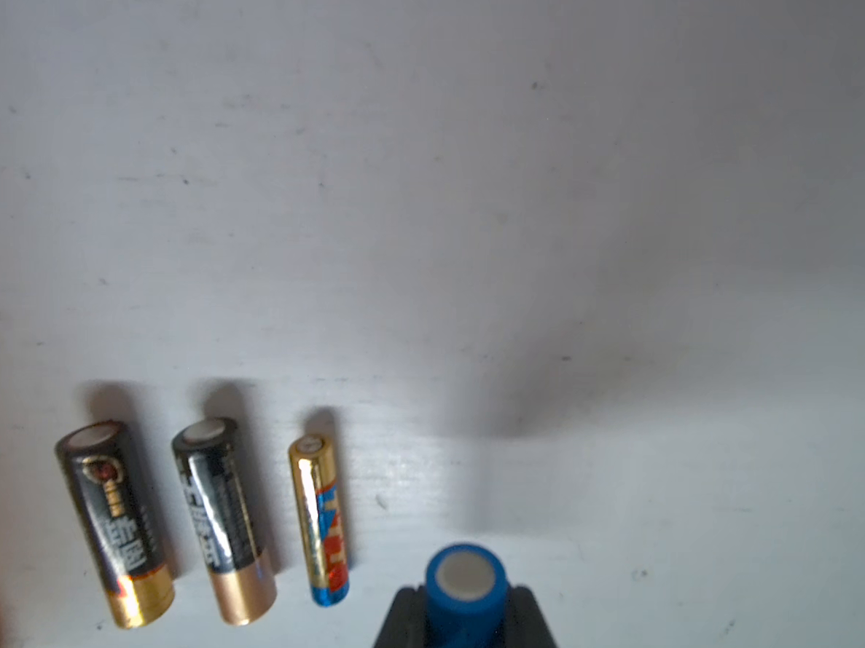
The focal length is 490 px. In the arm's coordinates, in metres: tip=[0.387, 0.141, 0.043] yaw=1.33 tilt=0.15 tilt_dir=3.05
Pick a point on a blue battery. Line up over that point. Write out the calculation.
Blue battery: at (468, 586)
Where the gripper would land: (456, 614)
Offset right in the picture ~ 0.002 m
Offset up in the picture ~ 0.015 m
Picture right, in the arm's axes = (cos(yaw), sin(yaw)) = (cos(1.33), sin(1.33)) = (0.238, 0.971)
Picture up, in the arm's axes = (-sin(yaw), cos(yaw)) = (-0.971, 0.238)
Move = offset right * picture right + offset up * picture up = 0.002 * (0.238, 0.971) + 0.015 * (-0.971, 0.238) = (-0.014, 0.006) m
New position = tip + move = (0.387, 0.141) + (-0.014, 0.006) = (0.373, 0.147) m
Distance to move = sqrt((-0.014)**2 + 0.006**2) = 0.015 m
Lined up already (within 0.02 m)? 0.015 < 0.02, so yes
